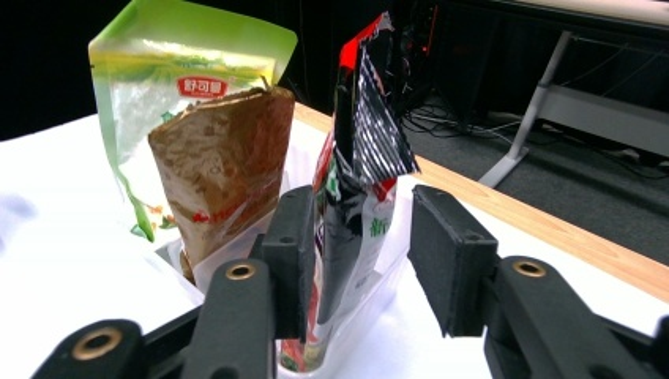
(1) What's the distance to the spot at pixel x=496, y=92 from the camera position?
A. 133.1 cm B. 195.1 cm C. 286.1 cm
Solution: B
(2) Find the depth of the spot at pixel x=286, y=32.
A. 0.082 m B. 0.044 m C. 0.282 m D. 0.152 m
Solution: C
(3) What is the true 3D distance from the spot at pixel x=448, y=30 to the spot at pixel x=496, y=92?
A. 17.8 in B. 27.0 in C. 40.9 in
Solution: A
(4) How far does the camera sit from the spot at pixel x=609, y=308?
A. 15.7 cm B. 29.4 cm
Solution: B
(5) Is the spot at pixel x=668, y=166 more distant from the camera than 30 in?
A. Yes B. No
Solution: A
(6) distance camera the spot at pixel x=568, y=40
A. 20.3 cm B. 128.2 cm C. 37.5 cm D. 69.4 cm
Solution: B
